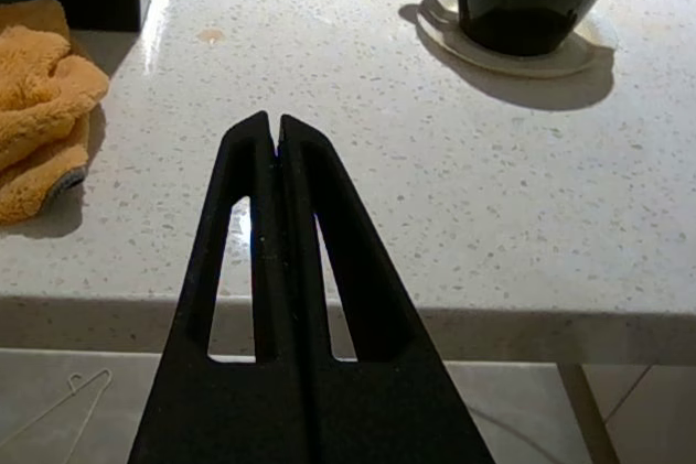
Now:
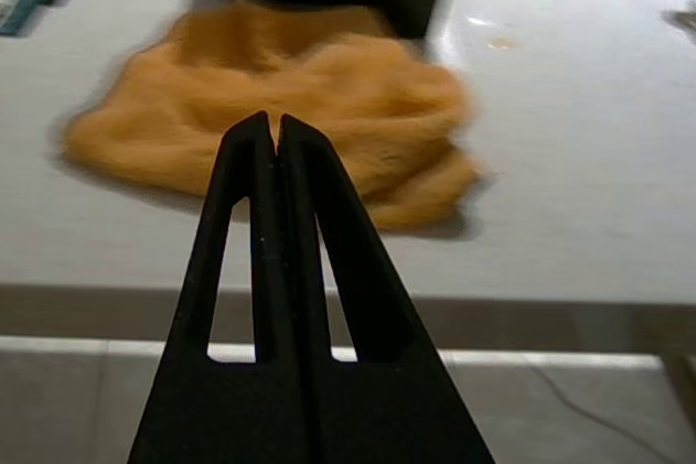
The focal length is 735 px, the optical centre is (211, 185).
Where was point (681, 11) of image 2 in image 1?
[414, 3]
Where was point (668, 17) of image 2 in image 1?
[399, 9]
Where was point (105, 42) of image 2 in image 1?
out of view
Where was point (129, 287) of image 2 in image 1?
out of view
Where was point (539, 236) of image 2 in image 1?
[142, 232]
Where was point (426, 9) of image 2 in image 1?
[123, 1]
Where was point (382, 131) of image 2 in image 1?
out of view
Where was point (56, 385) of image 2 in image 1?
out of view
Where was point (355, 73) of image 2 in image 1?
out of view
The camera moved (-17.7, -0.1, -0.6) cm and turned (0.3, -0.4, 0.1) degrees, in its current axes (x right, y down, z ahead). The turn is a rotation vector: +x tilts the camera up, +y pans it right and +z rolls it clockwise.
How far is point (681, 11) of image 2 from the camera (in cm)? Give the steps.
Same point in image 1: (414, 3)
Lens distortion: small
Corrected for the turn = (414, 3) rotated by (-0.3, 0.4, -0.1) degrees = (419, 6)
Parallax in x = 419 - 681 = -262 px
Pixels from centre = 419 - 211 = 208 px
Depth = (focal length * move right - pixels from centre * move ahead) / parallax = (735 * (-17.7) - 208 * (-0.6)) / (-262) = (-13009.5 - (-124.8)) / (-262) = -12884.7 / (-262) = 49.2 cm
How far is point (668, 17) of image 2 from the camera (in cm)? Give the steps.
Same point in image 1: (399, 9)
Lens distortion: small
Corrected for the turn = (399, 9) rotated by (-0.3, 0.4, -0.1) degrees = (404, 12)
Parallax in x = 404 - 668 = -264 px
Pixels from centre = 404 - 211 = 193 px
Depth = (focal length * move right - pixels from centre * move ahead) / parallax = (735 * (-17.7) - 193 * (-0.6)) / (-264) = (-13009.5 - (-115.8)) / (-264) = -12893.7 / (-264) = 48.8 cm
